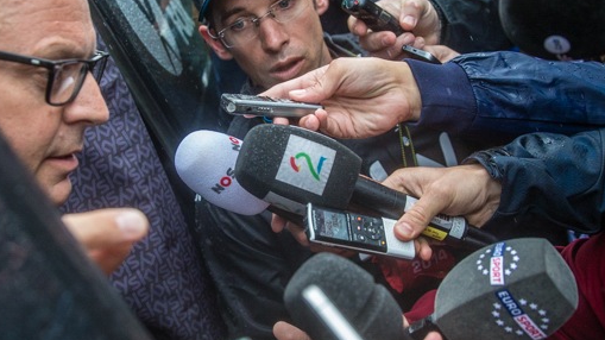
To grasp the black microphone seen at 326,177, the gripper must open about 5.1 centimetres.
